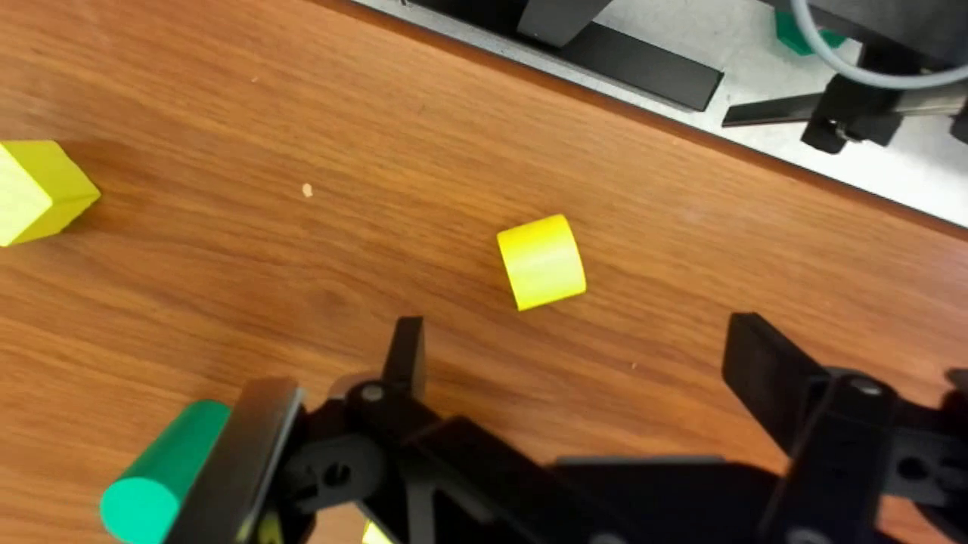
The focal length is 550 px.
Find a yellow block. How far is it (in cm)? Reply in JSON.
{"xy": [48, 191], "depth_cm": 20.2}
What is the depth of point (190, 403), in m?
0.258
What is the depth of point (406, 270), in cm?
24.2
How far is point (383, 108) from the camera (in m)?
0.225
